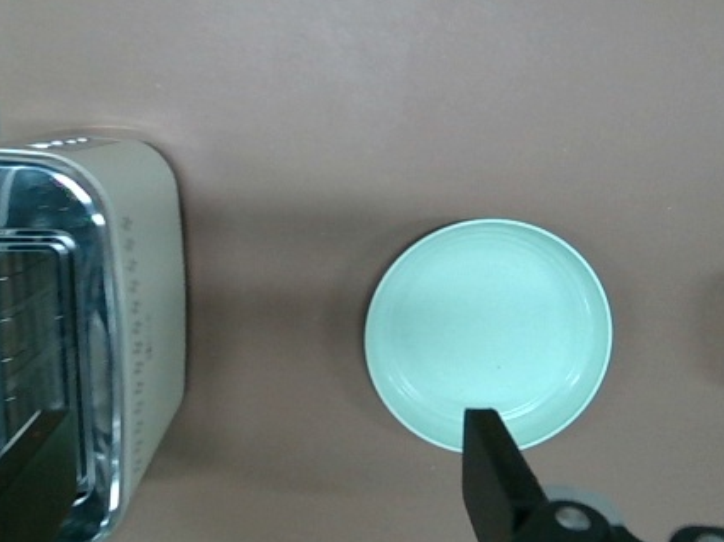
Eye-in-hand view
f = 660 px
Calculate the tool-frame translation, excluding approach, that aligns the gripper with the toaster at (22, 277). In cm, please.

The sideways and vertical offset from the gripper's axis to the toaster at (22, 277) is 17.1cm left and 2.4cm down.

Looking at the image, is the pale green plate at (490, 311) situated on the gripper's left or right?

To grasp the pale green plate at (490, 311), the jaws have to slide right.

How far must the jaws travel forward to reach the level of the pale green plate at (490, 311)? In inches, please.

Only counting the approach direction, the pale green plate at (490, 311) is forward of the fingertip plane by 14.9in.

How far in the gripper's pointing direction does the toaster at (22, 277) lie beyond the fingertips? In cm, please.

The remaining forward travel before the fingers are even with the toaster at (22, 277) is 24.2cm.

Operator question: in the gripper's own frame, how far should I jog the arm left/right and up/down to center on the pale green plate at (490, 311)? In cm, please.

Aligning the claw with the pale green plate at (490, 311) in the gripper's frame takes 15.7cm right and 8.6cm down.

